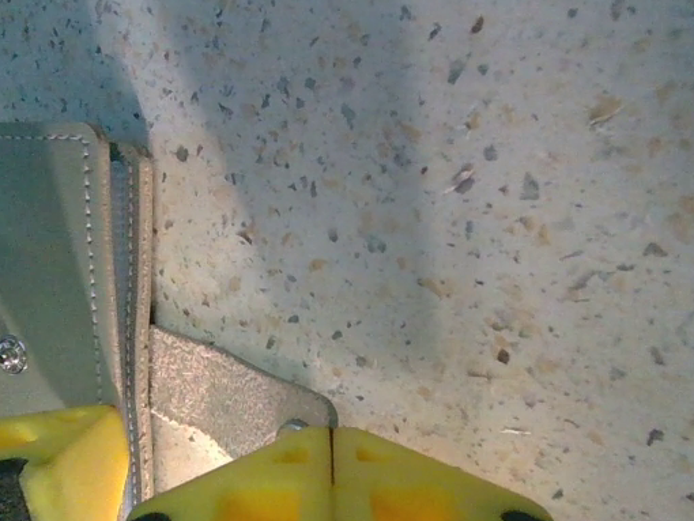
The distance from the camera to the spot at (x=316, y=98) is 9.4 cm.
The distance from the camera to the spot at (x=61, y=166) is 10.8 cm.
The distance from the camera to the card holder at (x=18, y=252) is 11.7 cm.
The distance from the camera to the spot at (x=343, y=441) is 8.3 cm.
